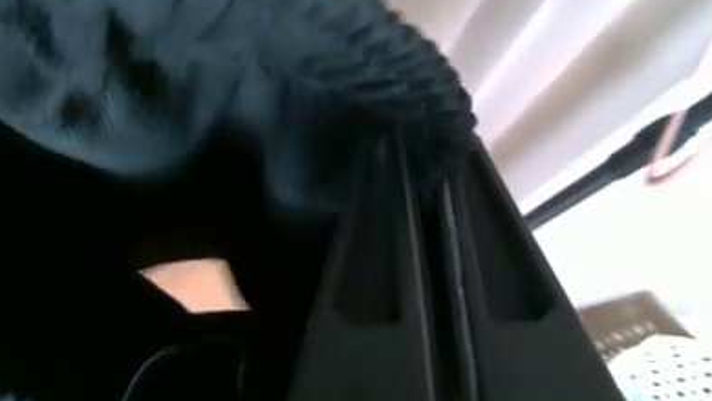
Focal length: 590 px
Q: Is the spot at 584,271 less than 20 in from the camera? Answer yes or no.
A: no
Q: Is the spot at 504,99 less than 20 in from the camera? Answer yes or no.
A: no
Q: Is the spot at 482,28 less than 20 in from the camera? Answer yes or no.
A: no
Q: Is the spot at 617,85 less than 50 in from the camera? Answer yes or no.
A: yes
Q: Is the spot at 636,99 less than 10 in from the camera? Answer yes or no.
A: no
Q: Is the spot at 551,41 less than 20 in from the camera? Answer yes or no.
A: no
